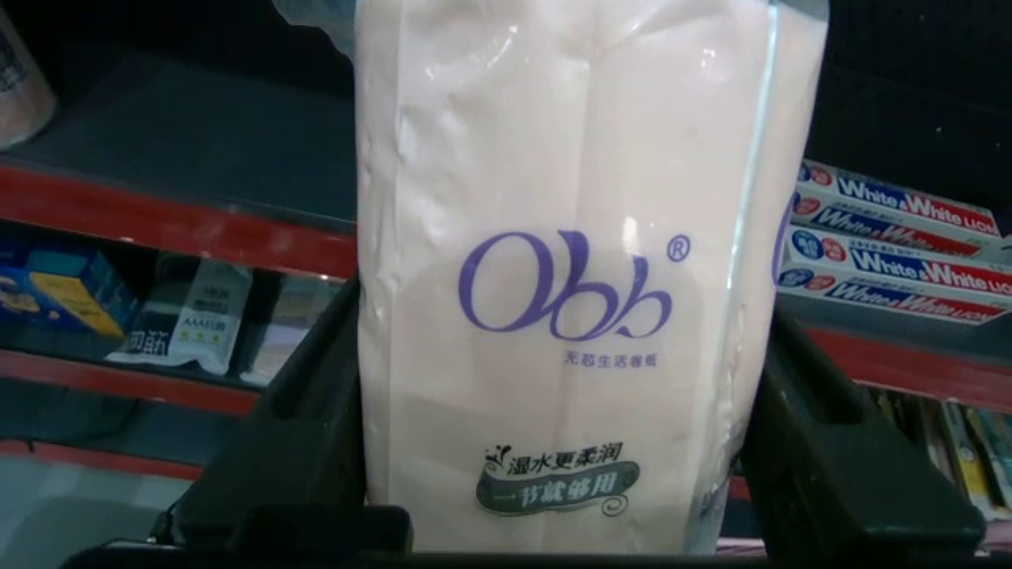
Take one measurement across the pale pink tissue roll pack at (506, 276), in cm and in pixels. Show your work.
True span ~ 6.6 cm
Endpoints: (361, 276), (772, 276)
Span in pixels = 772 - 361 = 411 px
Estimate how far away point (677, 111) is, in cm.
7.0
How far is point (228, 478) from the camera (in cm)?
6.9
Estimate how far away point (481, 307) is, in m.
0.076
